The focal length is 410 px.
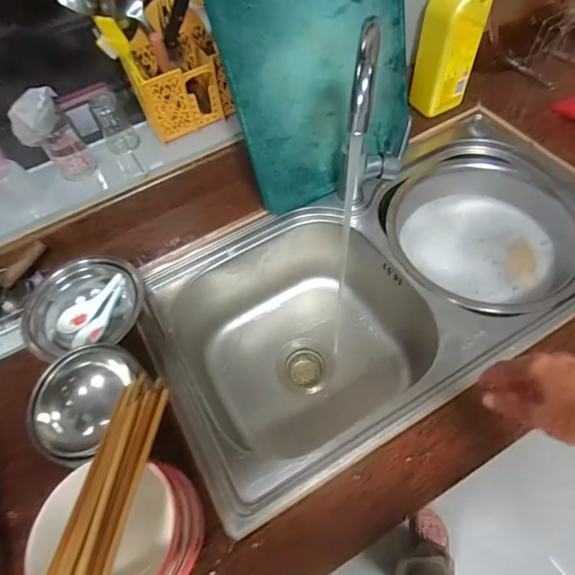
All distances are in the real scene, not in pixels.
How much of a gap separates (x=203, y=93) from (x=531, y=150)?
59.2 centimetres

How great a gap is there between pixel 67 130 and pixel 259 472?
577 millimetres

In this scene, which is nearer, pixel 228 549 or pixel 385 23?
pixel 228 549

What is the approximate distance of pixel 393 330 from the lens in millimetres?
787

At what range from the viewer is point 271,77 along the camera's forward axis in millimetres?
589

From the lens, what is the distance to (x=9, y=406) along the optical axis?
0.56m

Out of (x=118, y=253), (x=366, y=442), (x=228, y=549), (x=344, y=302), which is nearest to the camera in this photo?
(x=228, y=549)

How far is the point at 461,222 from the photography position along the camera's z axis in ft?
2.57

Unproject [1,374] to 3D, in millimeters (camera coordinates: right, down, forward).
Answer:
(-402, 123, 570)

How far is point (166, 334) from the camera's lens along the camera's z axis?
626mm

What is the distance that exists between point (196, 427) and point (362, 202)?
0.47 metres

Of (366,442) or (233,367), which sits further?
(233,367)

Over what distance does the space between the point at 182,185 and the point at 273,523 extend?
0.54 meters

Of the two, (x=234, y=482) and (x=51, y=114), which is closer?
(x=234, y=482)

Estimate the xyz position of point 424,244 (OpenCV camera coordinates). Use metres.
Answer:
(0.257, -0.080, 0.773)

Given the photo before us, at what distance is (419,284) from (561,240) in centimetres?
28.4

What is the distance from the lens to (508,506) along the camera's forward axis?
3.431 ft

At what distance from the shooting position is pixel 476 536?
3.556 ft

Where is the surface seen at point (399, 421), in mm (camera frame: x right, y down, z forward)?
(140, 167, 515)

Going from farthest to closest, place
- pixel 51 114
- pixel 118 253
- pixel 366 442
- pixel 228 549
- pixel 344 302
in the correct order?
pixel 344 302, pixel 118 253, pixel 51 114, pixel 366 442, pixel 228 549

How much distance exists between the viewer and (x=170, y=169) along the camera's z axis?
26.66 inches

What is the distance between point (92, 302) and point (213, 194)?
281mm

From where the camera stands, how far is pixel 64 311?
60.9cm
